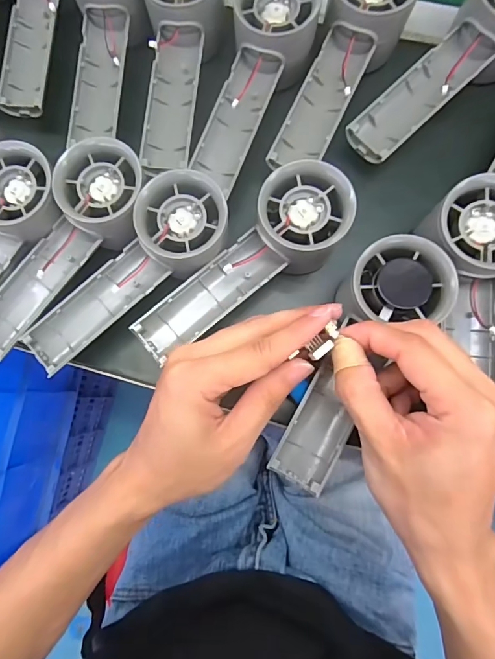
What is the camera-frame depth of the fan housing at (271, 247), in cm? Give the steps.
Opposite edges: (340, 170), (160, 364)
Real span across the view ≈ 17.5 cm
Span in the image = √((340 − 160)² + (364 − 170)²) = 265 px
Focal length ≈ 420 px
Distance from the camera = focal length × real span / span in the image = 420 × 17.5 / 265 = 27.7 cm
